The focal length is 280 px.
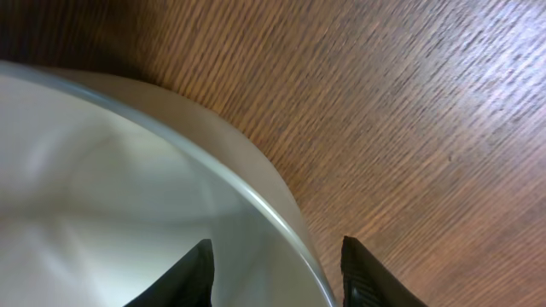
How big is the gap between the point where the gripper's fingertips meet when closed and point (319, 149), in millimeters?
48

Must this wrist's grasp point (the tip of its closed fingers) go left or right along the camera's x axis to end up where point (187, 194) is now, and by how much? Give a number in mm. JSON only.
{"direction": "left", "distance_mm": 40}

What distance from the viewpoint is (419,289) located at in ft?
0.47

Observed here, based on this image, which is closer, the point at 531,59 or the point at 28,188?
the point at 531,59

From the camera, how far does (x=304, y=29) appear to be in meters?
0.10

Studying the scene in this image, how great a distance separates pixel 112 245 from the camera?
0.14m

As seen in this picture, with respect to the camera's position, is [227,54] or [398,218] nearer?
[227,54]

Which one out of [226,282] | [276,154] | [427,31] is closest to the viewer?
[427,31]

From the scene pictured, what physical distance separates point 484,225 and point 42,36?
207 mm

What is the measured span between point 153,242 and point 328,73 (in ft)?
0.40

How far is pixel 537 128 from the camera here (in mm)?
107

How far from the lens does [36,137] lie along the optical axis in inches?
4.61

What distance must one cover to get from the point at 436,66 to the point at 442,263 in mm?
97

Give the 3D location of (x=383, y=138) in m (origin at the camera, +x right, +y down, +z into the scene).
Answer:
(0.047, -0.006, 0.114)

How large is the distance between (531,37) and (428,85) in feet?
0.11

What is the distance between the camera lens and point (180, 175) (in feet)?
0.42

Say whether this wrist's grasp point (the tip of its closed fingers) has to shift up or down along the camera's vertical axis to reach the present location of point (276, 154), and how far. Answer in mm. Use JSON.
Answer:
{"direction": "up", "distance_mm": 34}

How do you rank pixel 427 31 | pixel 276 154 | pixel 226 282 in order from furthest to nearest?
pixel 226 282, pixel 276 154, pixel 427 31

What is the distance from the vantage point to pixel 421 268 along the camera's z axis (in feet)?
0.46

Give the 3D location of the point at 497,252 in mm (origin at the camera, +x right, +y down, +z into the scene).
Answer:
(109, 48, 131)

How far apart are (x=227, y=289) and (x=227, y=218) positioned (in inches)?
1.51

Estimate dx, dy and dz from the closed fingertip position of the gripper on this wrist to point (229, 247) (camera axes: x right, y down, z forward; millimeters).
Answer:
(-20, 13, 45)

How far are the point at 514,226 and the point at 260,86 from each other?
0.13 meters

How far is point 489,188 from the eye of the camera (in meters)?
0.12

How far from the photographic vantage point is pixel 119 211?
0.14 meters

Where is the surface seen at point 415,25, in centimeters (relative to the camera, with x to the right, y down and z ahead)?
(5.1, -4.5, 9.7)

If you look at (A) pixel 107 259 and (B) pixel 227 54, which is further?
(A) pixel 107 259
